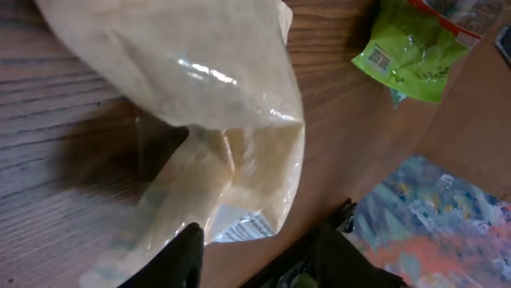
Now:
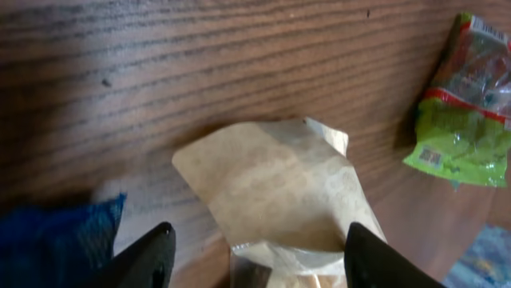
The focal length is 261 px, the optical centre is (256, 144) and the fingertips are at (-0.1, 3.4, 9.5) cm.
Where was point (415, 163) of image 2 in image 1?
[363, 64]
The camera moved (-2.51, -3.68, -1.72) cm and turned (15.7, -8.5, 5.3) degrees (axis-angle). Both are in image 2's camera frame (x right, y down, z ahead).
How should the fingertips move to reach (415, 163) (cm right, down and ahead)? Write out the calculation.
Match in image 1: (363, 64)
Lens distortion: small
Corrected for the turn = (363, 64) rotated by (-15.7, 8.5, -5.3) degrees = (400, 124)
Shift in y = 124 - 163 = -39 px
Pixels from centre = 124 - 144 = -20 px
Depth = (focal length * move down - pixels from centre * move ahead) / shift = (261 * (-3.68) - (-20) * (-1.72)) / (-39) = (-960.48 - 34.4) / (-39) = -994.88 / (-39) = 25.5 cm
Right of the camera ≈ 15.8 cm
Down from the camera ≈ 1.9 cm
From the fingertips = (right, down, depth) - fingertips = (15.8, 1.9, 25.5) - (-0.1, 3.4, 9.5) = (15.9, -1.5, 16.0) cm
Is that point where the fingertips would close? no
